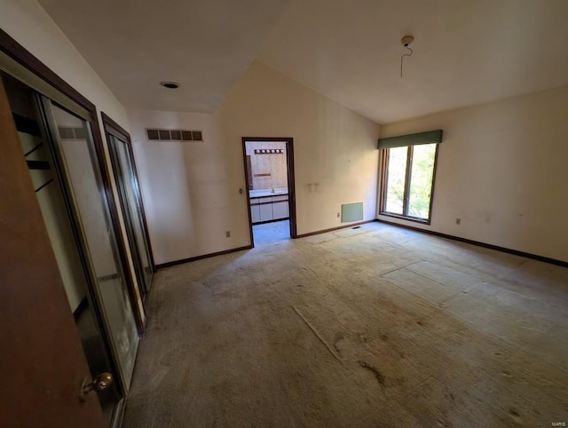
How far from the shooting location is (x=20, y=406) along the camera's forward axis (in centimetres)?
44

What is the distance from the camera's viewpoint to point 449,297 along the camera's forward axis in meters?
2.39

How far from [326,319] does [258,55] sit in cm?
372

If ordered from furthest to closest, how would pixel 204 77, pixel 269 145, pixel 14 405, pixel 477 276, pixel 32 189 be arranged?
pixel 269 145 > pixel 477 276 > pixel 204 77 > pixel 32 189 > pixel 14 405

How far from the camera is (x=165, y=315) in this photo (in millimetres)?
2312

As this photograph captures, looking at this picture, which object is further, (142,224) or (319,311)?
(142,224)

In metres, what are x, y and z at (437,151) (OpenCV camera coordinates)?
(2.74, -1.12, 4.00)

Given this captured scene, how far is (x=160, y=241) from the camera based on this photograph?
3.36 metres

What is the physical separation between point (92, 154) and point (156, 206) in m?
1.76

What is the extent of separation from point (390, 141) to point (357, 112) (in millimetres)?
933

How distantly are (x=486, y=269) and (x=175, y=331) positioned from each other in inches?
149

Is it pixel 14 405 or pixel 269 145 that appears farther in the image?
pixel 269 145

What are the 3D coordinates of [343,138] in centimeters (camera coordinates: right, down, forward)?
(122, -153, 454)

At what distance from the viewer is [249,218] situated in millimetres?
3912

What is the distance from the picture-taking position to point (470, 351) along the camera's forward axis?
1732 millimetres

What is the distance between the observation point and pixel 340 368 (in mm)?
1632

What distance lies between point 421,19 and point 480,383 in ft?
10.0

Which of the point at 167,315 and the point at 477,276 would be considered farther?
the point at 477,276

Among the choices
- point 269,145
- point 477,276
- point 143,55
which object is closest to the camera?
point 143,55

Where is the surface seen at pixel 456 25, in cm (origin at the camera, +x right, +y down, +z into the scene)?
(164, -180, 212)

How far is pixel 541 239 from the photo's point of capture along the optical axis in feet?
9.95

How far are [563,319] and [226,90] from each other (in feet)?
12.7

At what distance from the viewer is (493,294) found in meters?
2.41
